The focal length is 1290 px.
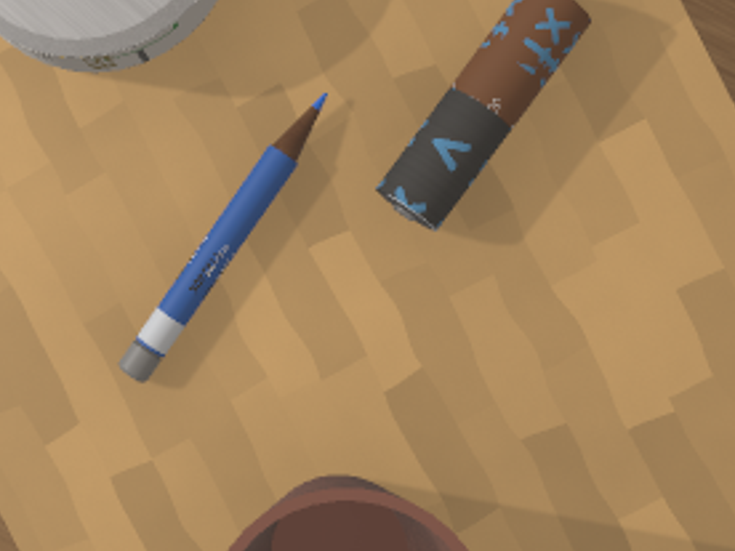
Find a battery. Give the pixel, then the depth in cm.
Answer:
(483, 105), 37.3 cm

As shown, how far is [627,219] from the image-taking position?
39.5 centimetres

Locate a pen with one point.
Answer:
(219, 248)

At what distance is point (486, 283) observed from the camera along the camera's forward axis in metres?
0.393

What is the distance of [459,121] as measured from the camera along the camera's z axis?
1.223 ft

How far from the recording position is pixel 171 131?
0.389 meters

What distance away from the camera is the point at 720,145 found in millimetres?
397

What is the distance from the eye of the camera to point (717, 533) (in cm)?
39.6

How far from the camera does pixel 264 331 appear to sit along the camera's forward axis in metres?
0.390
